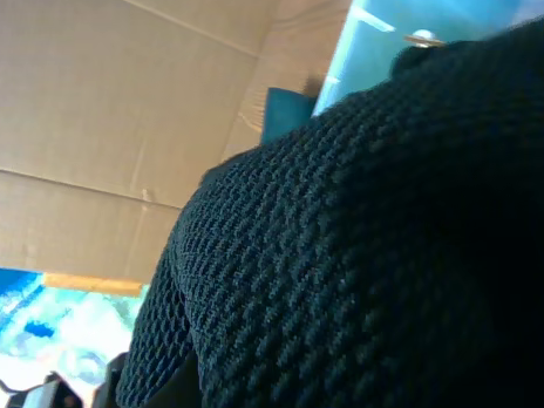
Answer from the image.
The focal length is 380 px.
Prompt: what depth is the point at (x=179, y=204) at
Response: 89.8 centimetres.

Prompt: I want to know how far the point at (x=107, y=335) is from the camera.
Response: 97.4 centimetres.

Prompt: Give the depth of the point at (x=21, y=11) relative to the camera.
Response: 68.2 centimetres.

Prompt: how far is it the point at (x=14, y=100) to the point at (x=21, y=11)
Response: 15.6 centimetres.

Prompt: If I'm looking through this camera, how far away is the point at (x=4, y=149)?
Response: 75.2 centimetres.

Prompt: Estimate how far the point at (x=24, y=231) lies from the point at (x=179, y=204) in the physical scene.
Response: 31.8 centimetres.

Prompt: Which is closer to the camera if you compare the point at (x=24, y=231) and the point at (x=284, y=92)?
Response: The point at (x=284, y=92).

